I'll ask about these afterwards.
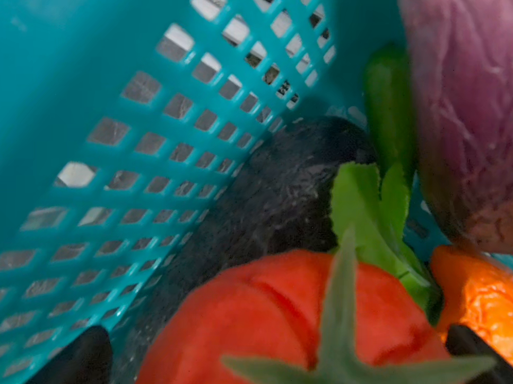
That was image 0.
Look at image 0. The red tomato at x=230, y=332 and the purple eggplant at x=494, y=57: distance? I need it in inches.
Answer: 2.7 in.
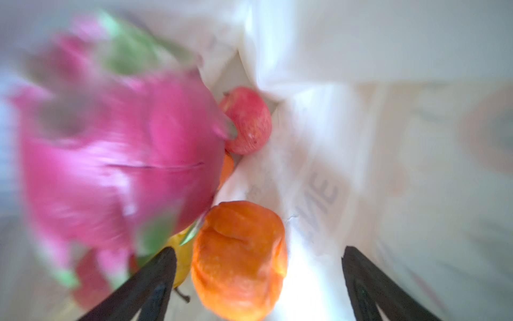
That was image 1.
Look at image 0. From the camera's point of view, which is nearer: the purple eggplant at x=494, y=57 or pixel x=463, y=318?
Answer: The purple eggplant at x=494, y=57.
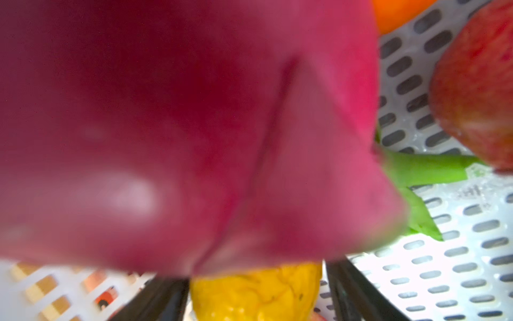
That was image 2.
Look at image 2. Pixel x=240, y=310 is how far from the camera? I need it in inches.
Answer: 2.6 in.
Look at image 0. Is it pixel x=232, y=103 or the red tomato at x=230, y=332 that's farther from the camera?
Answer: Pixel x=232, y=103.
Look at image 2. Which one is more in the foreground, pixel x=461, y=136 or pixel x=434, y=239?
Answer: Pixel x=461, y=136.
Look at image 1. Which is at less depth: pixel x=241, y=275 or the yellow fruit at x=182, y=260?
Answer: Pixel x=241, y=275.
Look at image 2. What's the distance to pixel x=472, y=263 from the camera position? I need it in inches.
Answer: 3.8 in.
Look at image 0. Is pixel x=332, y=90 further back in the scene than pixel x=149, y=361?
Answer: Yes.
